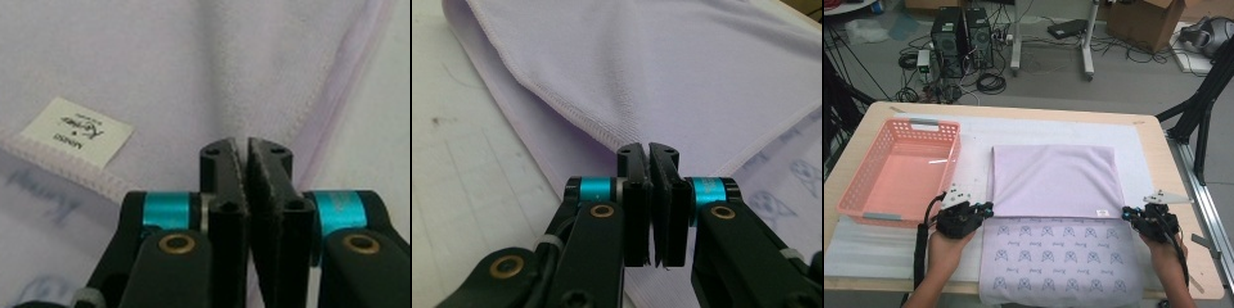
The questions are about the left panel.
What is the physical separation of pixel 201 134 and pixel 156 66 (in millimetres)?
40

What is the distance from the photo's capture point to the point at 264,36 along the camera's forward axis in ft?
0.532

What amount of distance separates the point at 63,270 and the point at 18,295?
1.4 centimetres

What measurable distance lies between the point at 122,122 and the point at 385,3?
0.117m

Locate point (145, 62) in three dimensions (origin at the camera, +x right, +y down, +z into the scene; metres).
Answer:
(-0.023, -0.035, 0.163)

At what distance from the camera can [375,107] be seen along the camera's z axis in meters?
0.149

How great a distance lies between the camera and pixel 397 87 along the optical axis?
6.03 inches

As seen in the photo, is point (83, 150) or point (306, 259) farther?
point (83, 150)

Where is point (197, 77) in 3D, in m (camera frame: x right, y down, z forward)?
(-0.003, -0.028, 0.158)

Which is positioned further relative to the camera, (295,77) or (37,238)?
(295,77)

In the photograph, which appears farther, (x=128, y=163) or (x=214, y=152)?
(x=128, y=163)

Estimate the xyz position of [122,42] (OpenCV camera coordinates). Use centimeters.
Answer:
(-3.3, -4.4, 16.9)

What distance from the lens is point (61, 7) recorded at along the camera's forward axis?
180 mm

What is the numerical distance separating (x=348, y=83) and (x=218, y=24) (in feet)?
0.177

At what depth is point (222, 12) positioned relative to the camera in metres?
0.169

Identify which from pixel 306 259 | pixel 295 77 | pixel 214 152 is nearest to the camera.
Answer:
pixel 306 259

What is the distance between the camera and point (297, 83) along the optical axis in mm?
148

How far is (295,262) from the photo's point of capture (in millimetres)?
78

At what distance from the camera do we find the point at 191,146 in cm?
13.6

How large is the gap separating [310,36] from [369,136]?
4.6cm

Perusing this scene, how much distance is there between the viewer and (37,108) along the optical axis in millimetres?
152

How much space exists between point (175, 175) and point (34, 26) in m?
0.097

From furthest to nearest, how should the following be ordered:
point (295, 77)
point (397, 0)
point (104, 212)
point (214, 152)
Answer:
1. point (397, 0)
2. point (295, 77)
3. point (104, 212)
4. point (214, 152)
